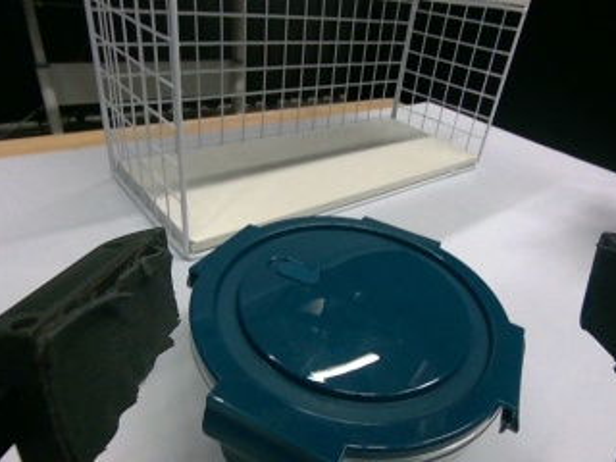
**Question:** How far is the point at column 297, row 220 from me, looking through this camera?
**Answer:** approximately 240 mm

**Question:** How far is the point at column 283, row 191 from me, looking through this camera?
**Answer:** approximately 393 mm

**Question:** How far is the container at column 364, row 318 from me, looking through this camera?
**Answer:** approximately 178 mm

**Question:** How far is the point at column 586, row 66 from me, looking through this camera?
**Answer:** approximately 647 mm

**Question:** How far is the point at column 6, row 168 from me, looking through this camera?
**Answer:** approximately 405 mm

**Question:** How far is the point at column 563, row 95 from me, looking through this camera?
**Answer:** approximately 684 mm

